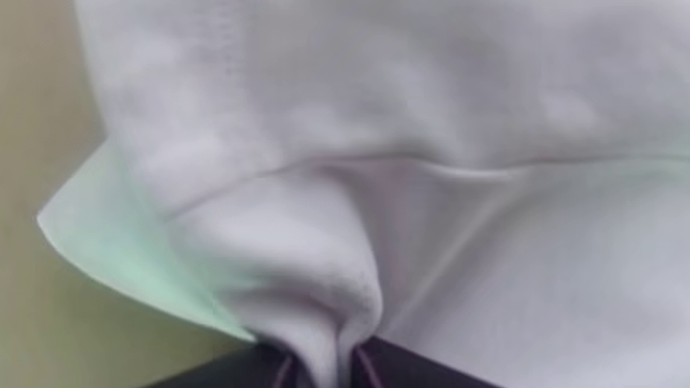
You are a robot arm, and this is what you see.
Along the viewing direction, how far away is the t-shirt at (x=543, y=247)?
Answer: 127mm
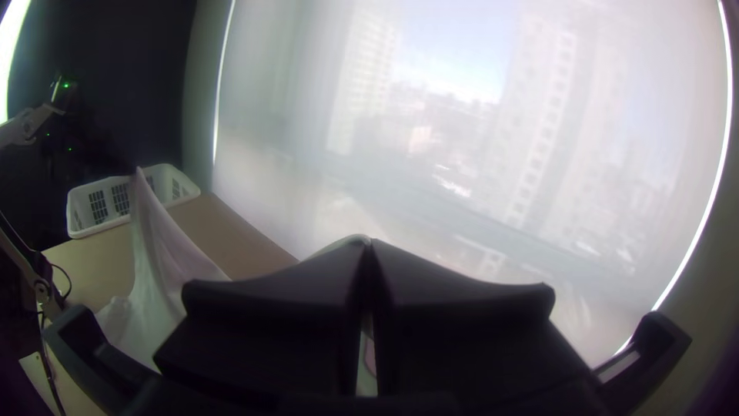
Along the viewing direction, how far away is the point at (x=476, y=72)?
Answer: 543mm
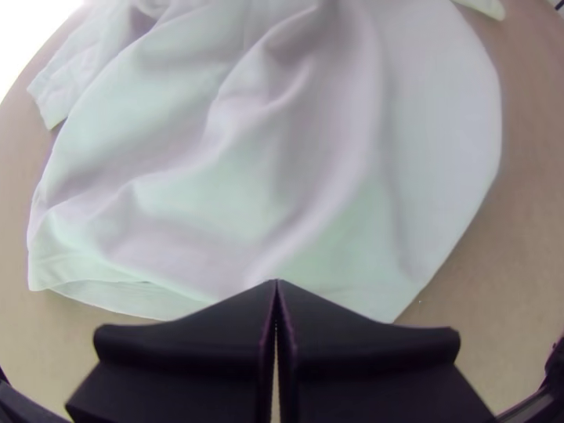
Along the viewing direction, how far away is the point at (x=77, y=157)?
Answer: 169mm
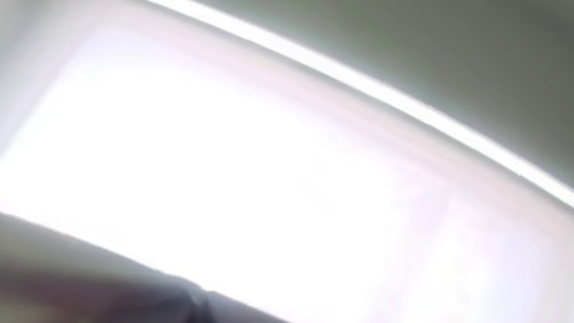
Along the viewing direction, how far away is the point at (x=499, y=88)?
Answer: 986mm
